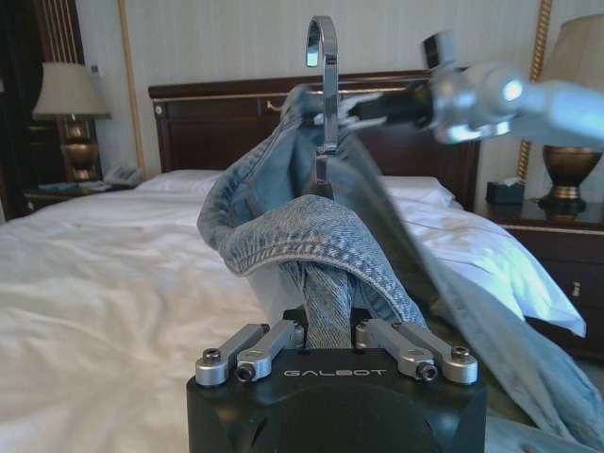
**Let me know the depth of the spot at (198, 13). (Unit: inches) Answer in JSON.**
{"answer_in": 85.1}

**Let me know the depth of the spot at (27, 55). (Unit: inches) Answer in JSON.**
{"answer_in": 124.2}

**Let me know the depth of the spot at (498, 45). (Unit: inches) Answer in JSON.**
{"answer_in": 68.5}

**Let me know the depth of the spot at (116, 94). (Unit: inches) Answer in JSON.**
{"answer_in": 98.1}

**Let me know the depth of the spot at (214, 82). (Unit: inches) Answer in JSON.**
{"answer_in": 85.2}

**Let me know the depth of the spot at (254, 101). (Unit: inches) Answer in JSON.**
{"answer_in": 83.8}

